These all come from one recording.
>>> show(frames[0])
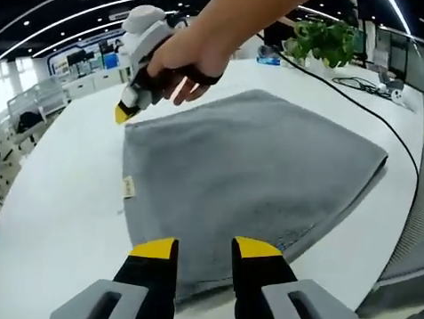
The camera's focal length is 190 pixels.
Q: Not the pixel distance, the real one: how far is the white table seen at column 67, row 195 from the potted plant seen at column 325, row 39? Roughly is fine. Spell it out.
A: one hundred two centimetres
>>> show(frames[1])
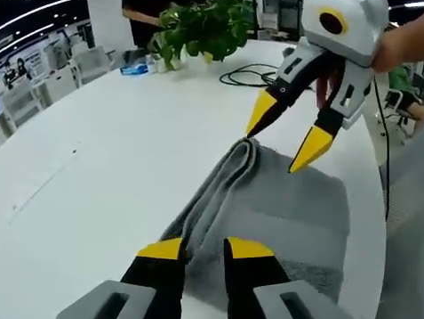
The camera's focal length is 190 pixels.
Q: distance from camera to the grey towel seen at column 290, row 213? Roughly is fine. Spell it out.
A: twenty-one centimetres
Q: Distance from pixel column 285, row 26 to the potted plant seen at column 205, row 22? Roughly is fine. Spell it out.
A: six hundred thirty-two centimetres
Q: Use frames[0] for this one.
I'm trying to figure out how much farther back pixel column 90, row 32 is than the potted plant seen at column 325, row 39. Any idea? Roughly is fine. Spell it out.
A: three hundred seventy-three centimetres
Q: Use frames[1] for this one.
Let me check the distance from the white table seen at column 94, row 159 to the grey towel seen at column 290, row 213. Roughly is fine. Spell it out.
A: thirty-five centimetres
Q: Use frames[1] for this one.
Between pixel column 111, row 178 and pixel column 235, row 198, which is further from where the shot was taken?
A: pixel column 111, row 178
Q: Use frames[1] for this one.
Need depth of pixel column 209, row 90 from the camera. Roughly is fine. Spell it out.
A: fifty-two centimetres
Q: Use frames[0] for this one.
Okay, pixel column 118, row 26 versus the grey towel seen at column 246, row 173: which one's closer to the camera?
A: the grey towel seen at column 246, row 173
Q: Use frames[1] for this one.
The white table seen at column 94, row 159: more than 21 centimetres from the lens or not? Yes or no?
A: yes
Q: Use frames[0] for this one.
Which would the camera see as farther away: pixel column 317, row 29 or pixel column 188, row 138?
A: pixel column 317, row 29
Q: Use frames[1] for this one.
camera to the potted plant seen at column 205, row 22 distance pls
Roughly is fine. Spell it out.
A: forty-nine centimetres
